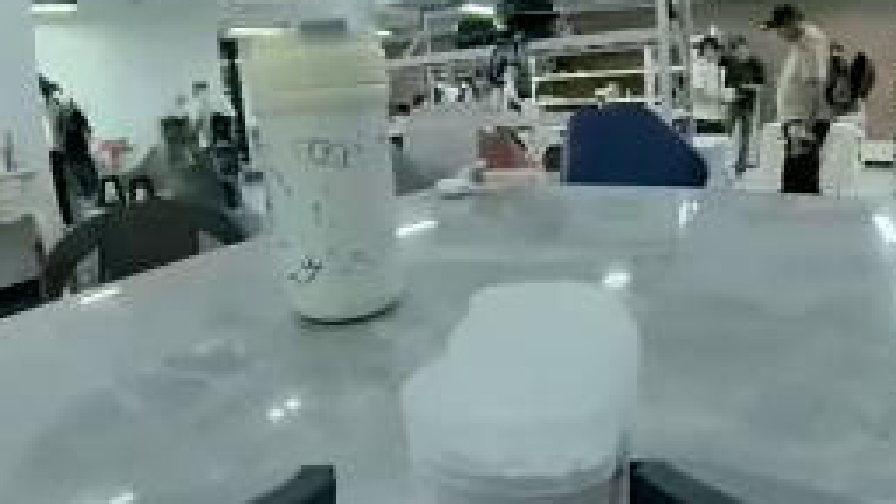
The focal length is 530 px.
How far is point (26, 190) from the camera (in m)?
2.310
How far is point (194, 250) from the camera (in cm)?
141.5
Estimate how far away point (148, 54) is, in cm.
502.2
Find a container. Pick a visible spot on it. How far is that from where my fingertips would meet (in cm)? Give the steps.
Where the fingertips would meet: pixel (517, 454), depth: about 11.0 cm
Container: pixel (316, 82), depth: about 29.3 cm
Forward = object depth - fingertip depth = 29.3 - 11.0 = 18.3 cm
Right of the fingertips: about -10.2 cm
Down from the fingertips: about -12.8 cm
Distance = sqrt(forward^2 + right^2 + down^2) = sqrt(18.3^2 + (-10.2)^2 + (-12.8)^2) = 24.6 cm
